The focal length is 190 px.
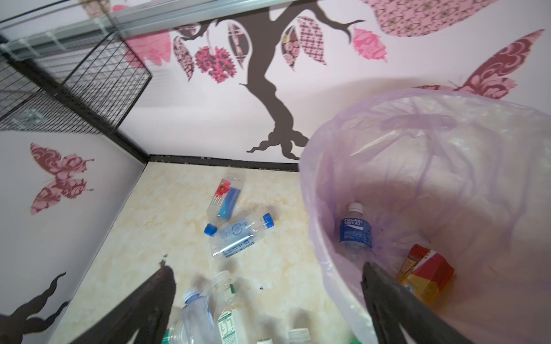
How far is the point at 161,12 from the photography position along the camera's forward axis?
0.299m

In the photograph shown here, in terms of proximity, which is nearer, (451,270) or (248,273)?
(451,270)

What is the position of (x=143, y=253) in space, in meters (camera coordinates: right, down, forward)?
(-0.357, 0.244, 0.558)

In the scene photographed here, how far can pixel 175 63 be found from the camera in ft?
1.368

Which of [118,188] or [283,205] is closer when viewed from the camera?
[283,205]

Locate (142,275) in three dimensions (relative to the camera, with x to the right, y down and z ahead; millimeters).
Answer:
(-338, 287, 524)

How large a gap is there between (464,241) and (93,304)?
0.851 meters

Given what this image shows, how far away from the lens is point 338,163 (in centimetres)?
28.7

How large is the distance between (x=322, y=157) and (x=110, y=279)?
26.38 inches

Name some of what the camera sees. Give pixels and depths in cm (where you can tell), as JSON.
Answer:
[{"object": "blue-labelled bottle", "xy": [355, 232], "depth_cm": 39.5}, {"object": "red-and-yellow carton", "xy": [423, 271], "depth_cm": 33.8}, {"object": "bin", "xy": [328, 184]}]

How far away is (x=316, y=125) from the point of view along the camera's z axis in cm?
48.8

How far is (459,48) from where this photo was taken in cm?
29.5

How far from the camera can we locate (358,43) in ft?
1.037

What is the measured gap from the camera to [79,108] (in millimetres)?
549

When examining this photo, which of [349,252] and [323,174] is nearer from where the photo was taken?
[323,174]

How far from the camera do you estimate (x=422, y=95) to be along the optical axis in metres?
0.239

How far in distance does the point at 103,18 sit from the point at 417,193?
2.042ft

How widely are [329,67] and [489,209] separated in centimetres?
31.4
